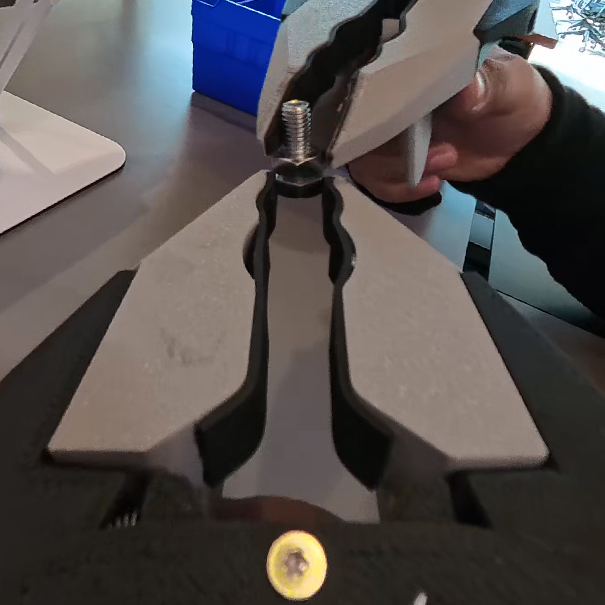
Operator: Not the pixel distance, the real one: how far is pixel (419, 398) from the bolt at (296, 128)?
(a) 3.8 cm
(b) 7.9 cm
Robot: (b)
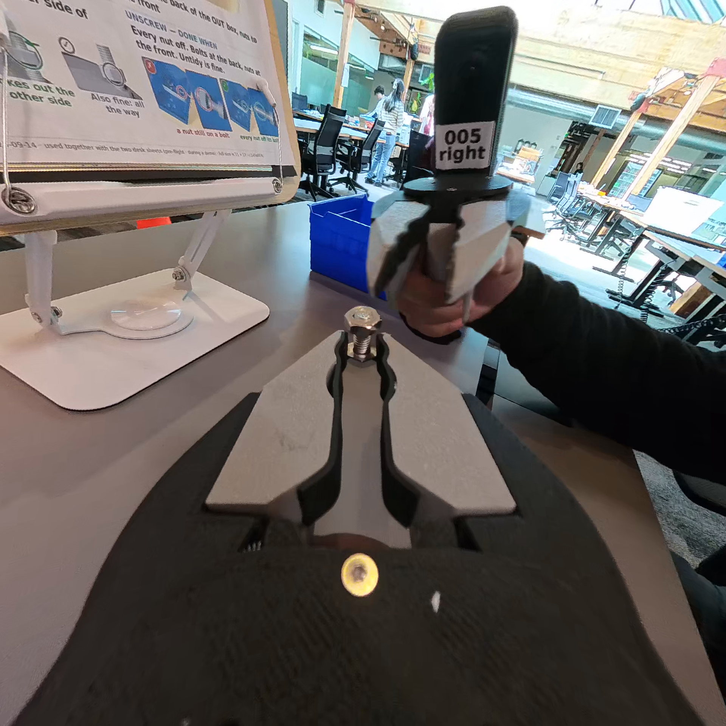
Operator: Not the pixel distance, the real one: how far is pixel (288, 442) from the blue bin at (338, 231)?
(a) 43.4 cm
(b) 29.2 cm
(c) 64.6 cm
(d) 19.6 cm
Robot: (a)
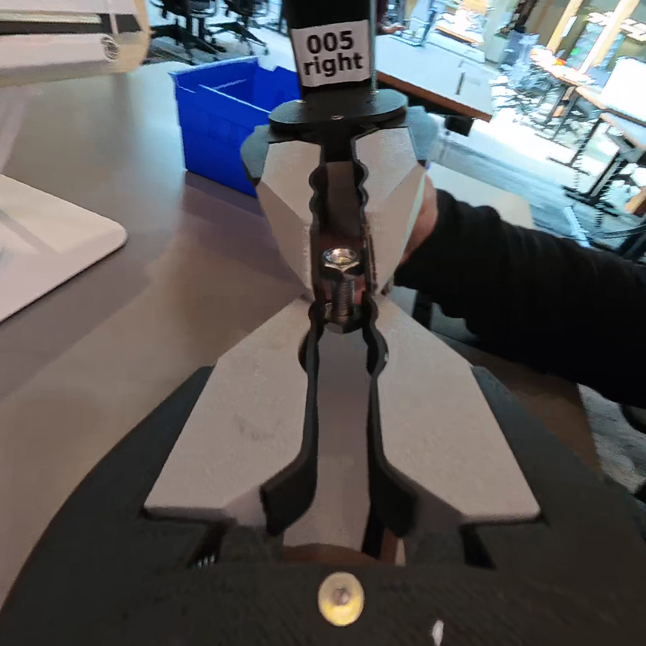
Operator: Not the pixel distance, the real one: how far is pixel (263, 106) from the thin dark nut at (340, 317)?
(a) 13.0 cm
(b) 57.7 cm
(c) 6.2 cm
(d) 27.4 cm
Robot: (b)
